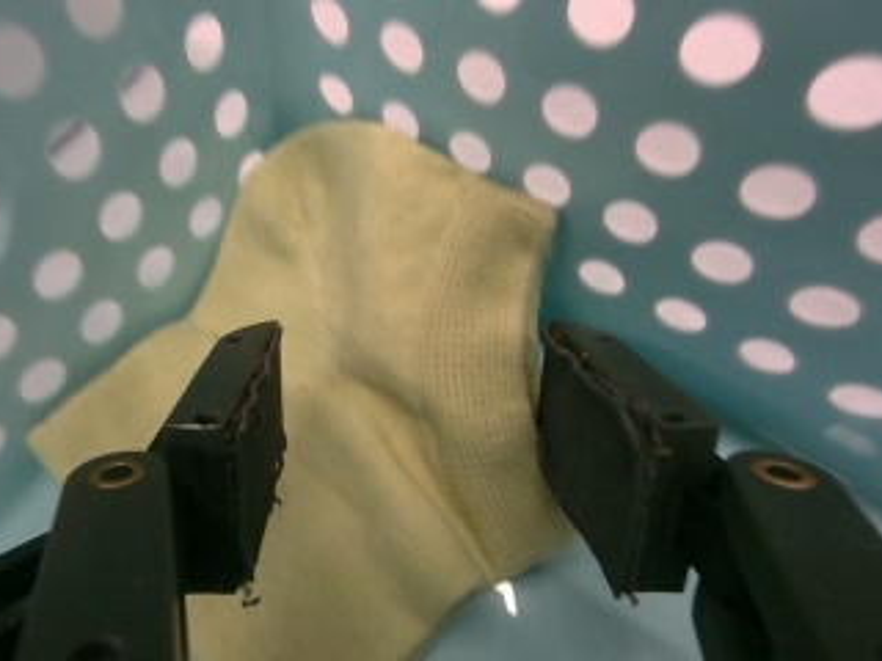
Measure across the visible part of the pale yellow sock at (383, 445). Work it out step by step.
Actual size ≈ 8.5 cm
Edges: (224, 243), (490, 580)
Size in the image = √((490 − 224)² + (580 − 243)²) = 429 px
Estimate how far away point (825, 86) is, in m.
0.068
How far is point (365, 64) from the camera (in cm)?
10.6
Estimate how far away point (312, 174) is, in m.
0.124
